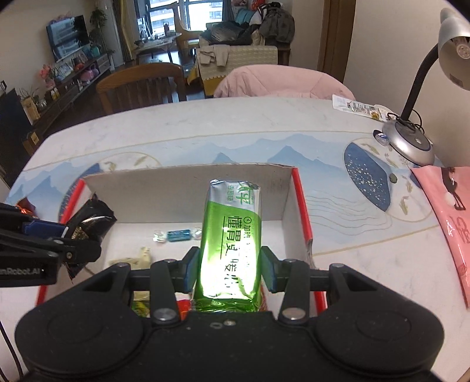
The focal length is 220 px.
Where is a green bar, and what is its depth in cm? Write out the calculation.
Position in the image: (231, 235)
Endpoints: (200, 245), (261, 246)
Span in pixels = sqrt((261 - 200)^2 + (246 - 245)^2) = 61 px
True span: about 3.9 cm
Distance = focal length * true span / span in pixels = 220 * 3.9 / 61 = 14.1 cm
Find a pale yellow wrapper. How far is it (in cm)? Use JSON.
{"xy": [135, 260], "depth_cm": 25.1}
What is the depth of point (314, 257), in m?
0.281
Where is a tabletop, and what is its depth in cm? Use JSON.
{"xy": [206, 123], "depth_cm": 48.8}
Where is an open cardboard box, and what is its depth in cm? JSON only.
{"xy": [188, 188], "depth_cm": 26.9}
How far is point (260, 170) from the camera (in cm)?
24.6
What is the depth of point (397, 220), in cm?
30.5
